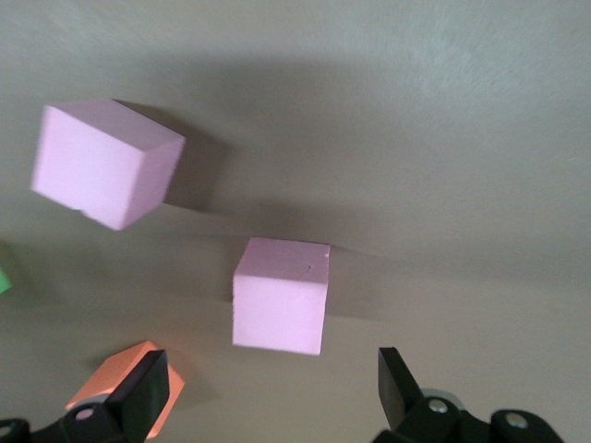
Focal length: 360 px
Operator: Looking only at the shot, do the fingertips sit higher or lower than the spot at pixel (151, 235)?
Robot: lower
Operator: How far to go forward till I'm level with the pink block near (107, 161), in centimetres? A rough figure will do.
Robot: ~7 centimetres
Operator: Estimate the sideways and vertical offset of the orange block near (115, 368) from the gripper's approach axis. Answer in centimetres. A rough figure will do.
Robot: 16 centimetres to the left, 9 centimetres down
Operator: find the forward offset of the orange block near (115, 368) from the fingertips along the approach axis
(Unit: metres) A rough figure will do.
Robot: ~0.16 metres
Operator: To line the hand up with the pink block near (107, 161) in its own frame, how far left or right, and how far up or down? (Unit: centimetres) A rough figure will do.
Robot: 11 centimetres to the left, 9 centimetres up
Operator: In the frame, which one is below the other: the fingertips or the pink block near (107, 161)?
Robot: the fingertips
